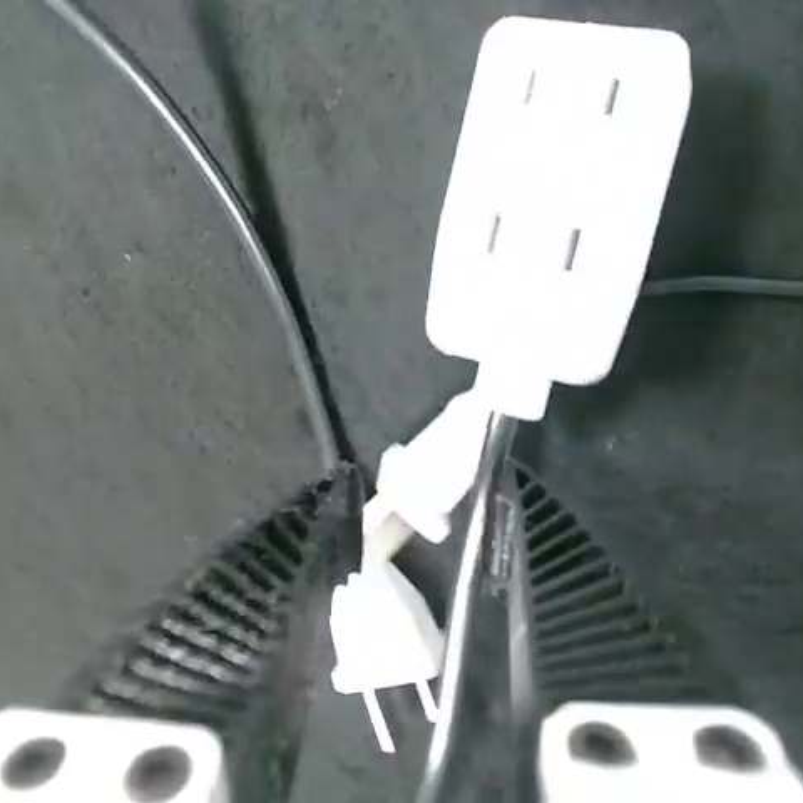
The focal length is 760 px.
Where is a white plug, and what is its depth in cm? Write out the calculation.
Location: (385, 634)
Opposite edges: (336, 690), (432, 617)
Size in the image = √((432 − 336)² + (690 − 617)²) = 121 px
Real size ≈ 2.5 cm
Depth = focal length × real size ÷ size in the image = 760 × 2.5 ÷ 121 = 15.7 cm
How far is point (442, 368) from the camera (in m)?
0.143
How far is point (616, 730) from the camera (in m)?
0.077
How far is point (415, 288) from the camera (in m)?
0.142
